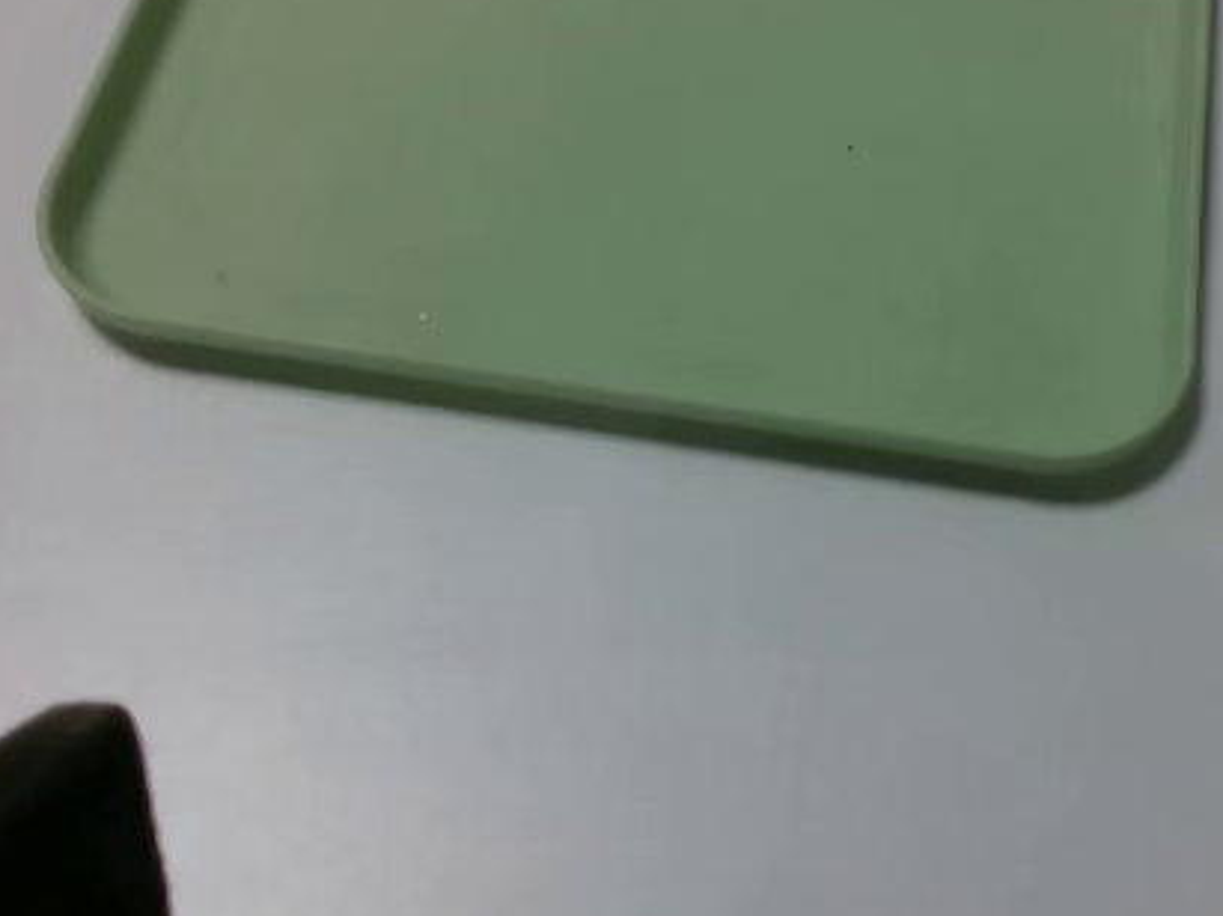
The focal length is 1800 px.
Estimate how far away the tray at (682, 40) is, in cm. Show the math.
Physical span ~ 25.8 cm
Edge pixels: (136, 13), (1206, 65)
Span in pixels = sqrt((1206 - 136)**2 + (65 - 13)**2) = 1071 px
Depth = focal length * physical span / span in pixels = 1800 * 25.8 / 1071 = 43.4 cm
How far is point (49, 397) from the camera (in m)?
0.384
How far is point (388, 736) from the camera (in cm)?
34.9
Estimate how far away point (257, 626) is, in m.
0.359
